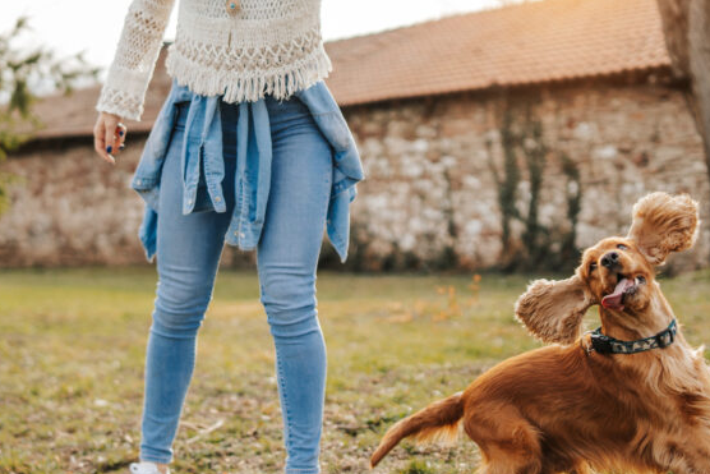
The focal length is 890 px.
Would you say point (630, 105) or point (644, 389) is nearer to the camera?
point (644, 389)

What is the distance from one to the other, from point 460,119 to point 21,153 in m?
11.7

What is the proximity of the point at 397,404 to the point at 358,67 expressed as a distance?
15.2 m

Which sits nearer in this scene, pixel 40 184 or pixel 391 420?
pixel 391 420

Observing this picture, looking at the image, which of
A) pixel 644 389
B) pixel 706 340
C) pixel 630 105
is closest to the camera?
pixel 644 389

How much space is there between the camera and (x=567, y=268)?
563 inches

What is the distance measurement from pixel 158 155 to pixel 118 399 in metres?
2.77

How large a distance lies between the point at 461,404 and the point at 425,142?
13.4 m

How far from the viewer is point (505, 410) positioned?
268cm

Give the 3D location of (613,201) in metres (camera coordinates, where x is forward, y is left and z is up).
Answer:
(14.10, -4.03, 0.54)

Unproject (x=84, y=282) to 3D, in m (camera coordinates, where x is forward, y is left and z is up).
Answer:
(15.74, 4.87, -0.83)

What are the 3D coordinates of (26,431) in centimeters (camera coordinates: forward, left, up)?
(449, 171, -101)

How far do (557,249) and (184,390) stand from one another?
12165mm

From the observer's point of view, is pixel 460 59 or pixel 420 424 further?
pixel 460 59

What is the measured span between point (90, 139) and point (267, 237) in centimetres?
1904

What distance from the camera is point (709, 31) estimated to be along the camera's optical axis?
9178mm

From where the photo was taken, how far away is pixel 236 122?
2.90 m

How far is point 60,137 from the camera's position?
20693mm

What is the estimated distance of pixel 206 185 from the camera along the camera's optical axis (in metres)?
2.82

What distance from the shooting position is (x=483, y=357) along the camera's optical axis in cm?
558

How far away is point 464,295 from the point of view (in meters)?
10.8

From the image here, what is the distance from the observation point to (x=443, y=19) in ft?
65.4

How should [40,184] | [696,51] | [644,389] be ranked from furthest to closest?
[40,184] > [696,51] > [644,389]
